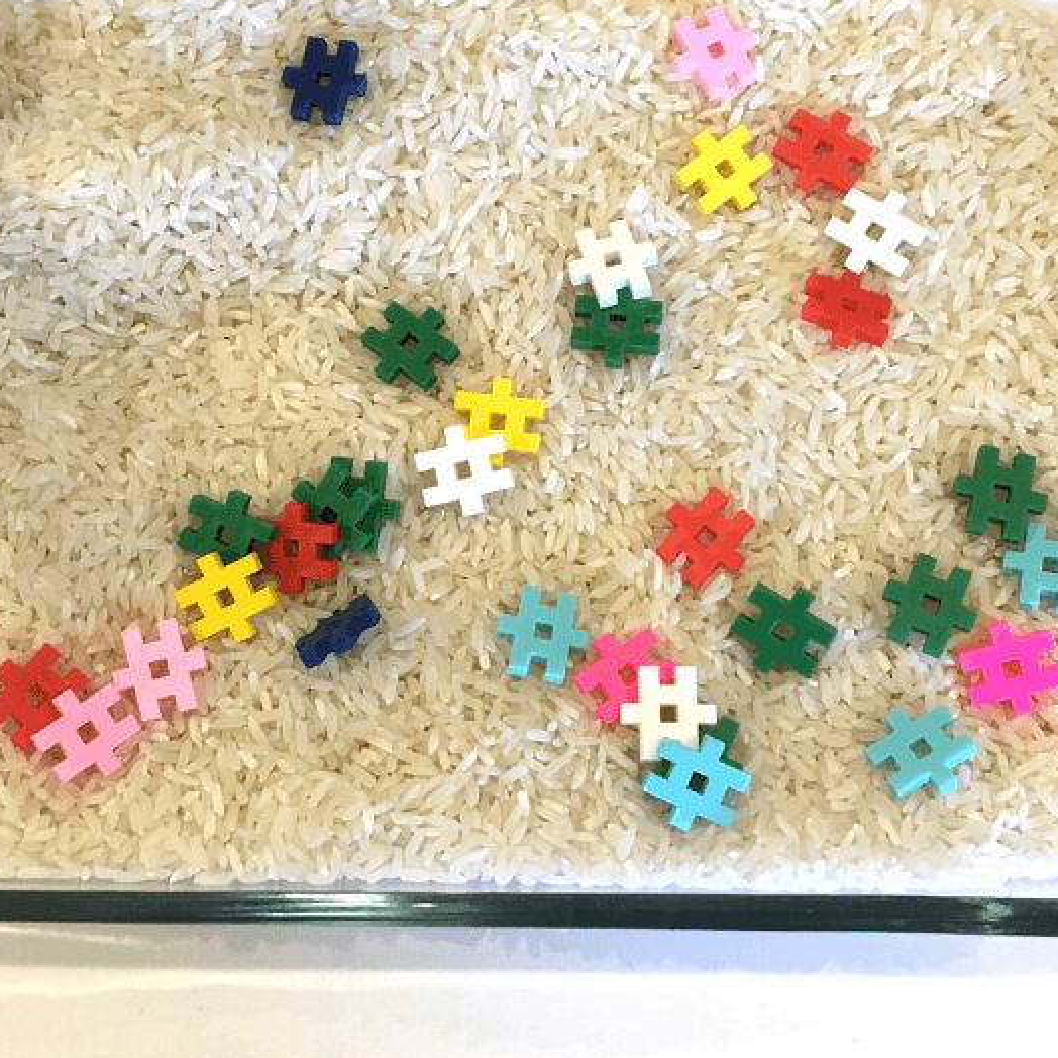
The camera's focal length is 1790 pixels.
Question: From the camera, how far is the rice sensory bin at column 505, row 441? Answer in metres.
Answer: Roughly 0.391 m.

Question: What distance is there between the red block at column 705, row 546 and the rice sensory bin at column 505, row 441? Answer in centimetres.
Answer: About 4.9 cm.

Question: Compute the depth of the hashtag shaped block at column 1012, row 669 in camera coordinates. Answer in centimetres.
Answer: The camera is 38.3 cm from the hashtag shaped block at column 1012, row 669.

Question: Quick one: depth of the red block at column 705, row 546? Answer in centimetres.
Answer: Depth: 38.8 cm.

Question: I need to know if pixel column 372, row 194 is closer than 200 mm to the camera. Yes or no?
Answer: no

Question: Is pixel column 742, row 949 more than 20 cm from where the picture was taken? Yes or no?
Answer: yes

